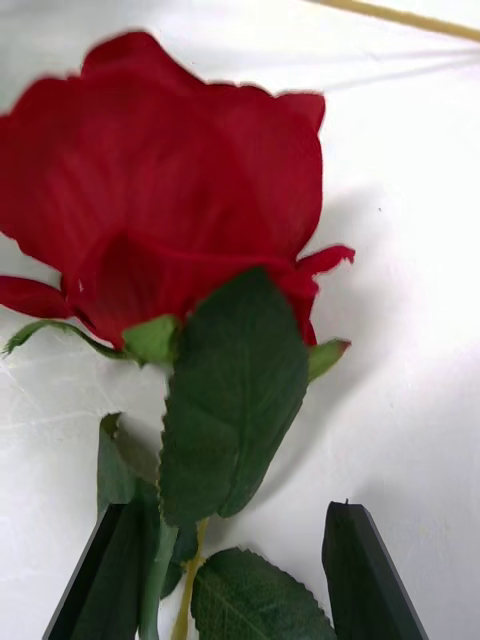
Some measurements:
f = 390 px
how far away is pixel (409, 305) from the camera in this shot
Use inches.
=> 5.3 in.
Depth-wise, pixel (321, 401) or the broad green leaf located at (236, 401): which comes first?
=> The broad green leaf located at (236, 401) is nearer.
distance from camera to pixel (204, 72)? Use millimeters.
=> Maybe 149 mm.
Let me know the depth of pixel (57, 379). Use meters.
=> About 0.129 m from the camera.
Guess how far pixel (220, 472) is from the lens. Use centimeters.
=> Estimated at 7.2 cm.
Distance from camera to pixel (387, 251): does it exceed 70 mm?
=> Yes
